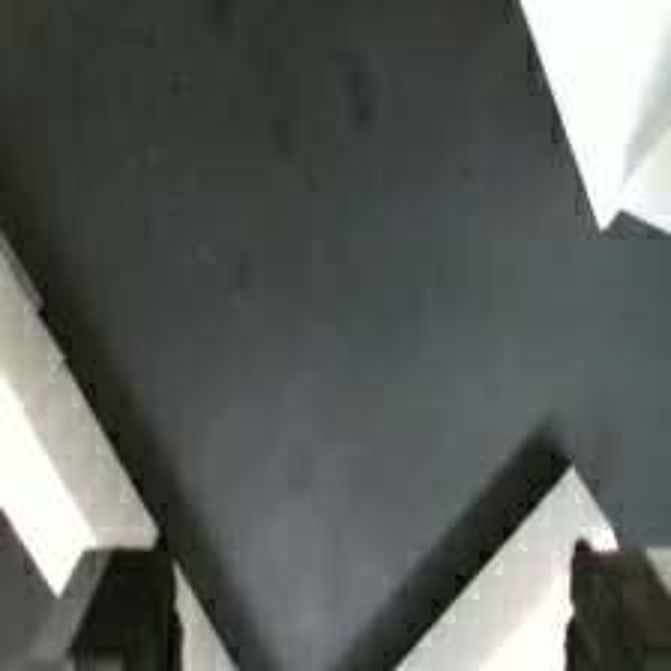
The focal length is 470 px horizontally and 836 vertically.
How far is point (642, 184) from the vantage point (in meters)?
0.181

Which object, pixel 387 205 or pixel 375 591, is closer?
pixel 387 205

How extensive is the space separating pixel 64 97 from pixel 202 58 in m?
0.051

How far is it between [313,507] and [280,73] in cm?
10.2

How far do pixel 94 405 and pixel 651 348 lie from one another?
0.763ft

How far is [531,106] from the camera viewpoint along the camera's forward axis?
182 mm

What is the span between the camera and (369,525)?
20.9 cm

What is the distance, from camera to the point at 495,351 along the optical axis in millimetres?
198

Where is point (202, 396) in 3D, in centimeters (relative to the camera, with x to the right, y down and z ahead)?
(-5.7, 1.5, 19.5)

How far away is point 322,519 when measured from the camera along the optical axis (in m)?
0.207

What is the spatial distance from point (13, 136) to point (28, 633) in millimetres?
122

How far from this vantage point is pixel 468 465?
20.6 centimetres

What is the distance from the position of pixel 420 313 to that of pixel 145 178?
0.111m

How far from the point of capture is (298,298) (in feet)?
0.624

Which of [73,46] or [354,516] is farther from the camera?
[354,516]

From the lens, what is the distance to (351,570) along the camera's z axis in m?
0.212

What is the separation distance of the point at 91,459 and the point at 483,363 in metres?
0.157

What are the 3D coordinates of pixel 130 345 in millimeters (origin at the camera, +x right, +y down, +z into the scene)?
(-84, 4, 190)

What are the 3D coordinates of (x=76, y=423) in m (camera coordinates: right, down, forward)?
(-0.101, 0.020, 0.181)

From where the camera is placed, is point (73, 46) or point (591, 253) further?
point (591, 253)

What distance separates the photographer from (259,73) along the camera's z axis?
17.5 cm
